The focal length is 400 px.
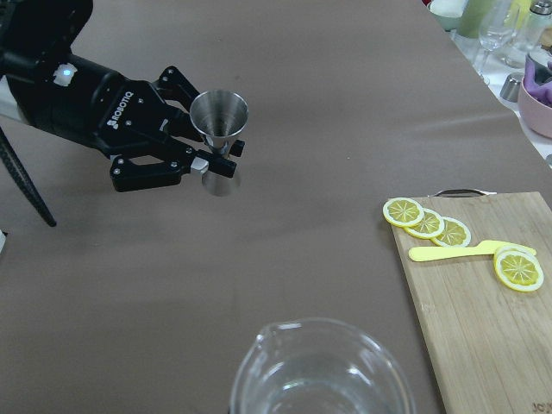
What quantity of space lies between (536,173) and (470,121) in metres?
0.161

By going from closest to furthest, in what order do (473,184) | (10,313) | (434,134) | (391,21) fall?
(10,313) → (473,184) → (434,134) → (391,21)

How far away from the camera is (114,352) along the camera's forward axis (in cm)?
47.4

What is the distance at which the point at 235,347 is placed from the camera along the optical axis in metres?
0.478

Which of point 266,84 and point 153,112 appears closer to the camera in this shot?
point 153,112

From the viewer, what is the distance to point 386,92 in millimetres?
839

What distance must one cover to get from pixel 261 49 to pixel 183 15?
11.71 inches

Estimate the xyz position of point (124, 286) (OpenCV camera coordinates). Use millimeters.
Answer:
(-204, 109, 535)

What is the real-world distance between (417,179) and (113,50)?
78.2cm

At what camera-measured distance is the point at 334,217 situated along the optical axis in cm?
61.1

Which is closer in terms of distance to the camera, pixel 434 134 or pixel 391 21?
pixel 434 134

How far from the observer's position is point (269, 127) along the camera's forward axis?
76.5 cm

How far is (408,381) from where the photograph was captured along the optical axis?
450mm

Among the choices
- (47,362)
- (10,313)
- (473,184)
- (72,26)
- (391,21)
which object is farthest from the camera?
(391,21)

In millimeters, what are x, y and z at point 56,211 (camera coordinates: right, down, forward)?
(-345, 9, 624)

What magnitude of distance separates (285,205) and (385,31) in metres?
0.654

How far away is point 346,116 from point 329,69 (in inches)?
7.14

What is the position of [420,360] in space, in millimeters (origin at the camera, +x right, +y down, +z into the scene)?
(167, 181, 465)

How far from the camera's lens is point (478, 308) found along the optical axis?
489 mm

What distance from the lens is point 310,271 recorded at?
1.796ft

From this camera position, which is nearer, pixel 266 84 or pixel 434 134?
pixel 434 134

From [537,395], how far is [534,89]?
68.6 centimetres

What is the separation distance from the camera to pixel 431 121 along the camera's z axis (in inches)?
30.32
